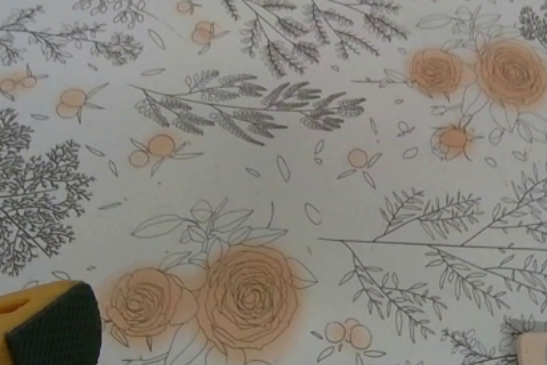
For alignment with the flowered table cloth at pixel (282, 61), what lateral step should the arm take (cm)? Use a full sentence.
Compared with the fingertips, the flowered table cloth at pixel (282, 61) sits off to the side by 3.2cm left.
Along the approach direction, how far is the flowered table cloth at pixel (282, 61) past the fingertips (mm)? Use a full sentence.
The remaining forward travel before the fingers are even with the flowered table cloth at pixel (282, 61) is 179mm.
